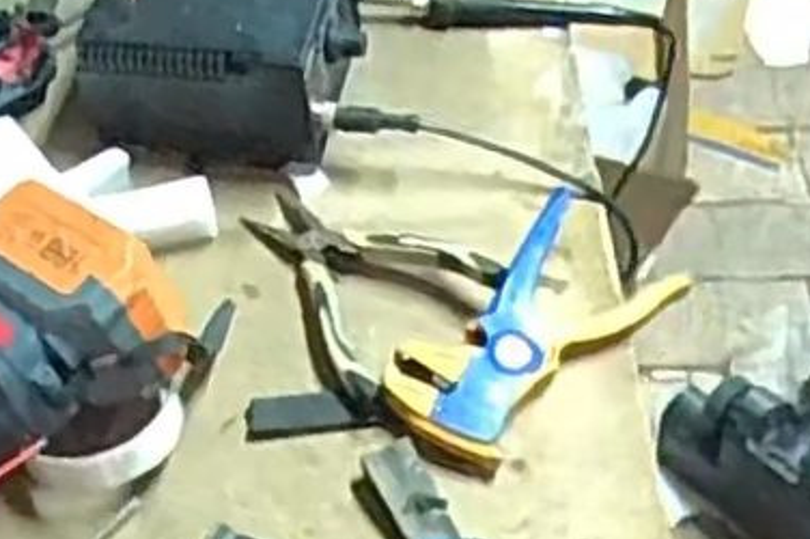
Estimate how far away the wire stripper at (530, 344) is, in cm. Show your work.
Edges: (679, 273), (487, 468)
Actual size ≈ 14.3 cm
Apparent size = √((679 - 487)² + (468 - 273)²) = 274 px
Focal length ≈ 1390 px
Depth = focal length · actual size / apparent size = 1390 · 14.3 / 274 = 72.5 cm
